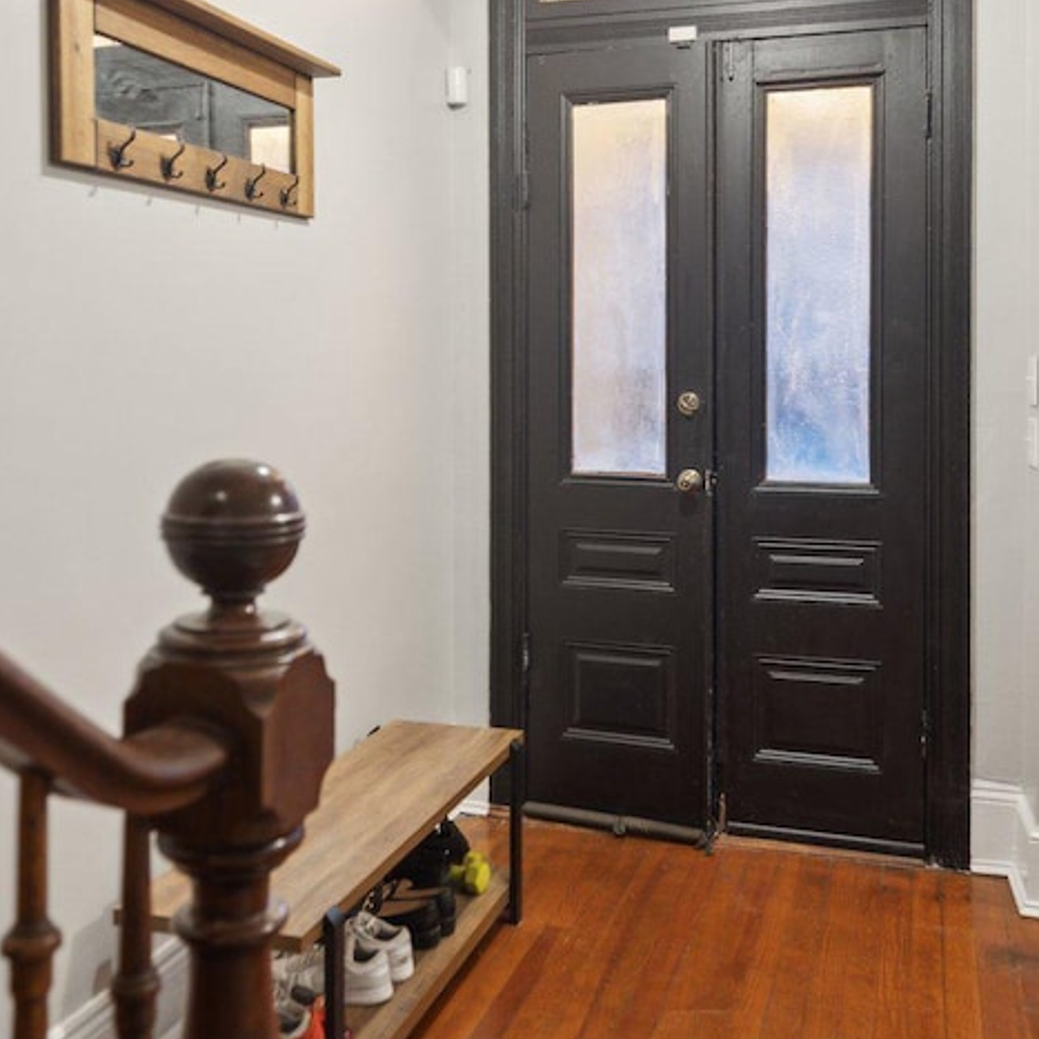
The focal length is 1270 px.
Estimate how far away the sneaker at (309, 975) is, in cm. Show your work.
Edge pixels: (273, 974), (391, 974)
True span parallel to the image plane ≈ 22.0 cm
Span in pixels = 391 − 273 = 118 px
Depth = focal length × true span / span in pixels = 1270 × 22.0 / 118 = 236.8 cm
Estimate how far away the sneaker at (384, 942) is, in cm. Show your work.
Edge pixels: (352, 918), (414, 971)
True span parallel to the image plane ≈ 15.8 cm
Span in pixels = √((414 − 352)² + (971 − 918)²) = 82 px
Depth = focal length × true span / span in pixels = 1270 × 15.8 / 82 = 244.7 cm
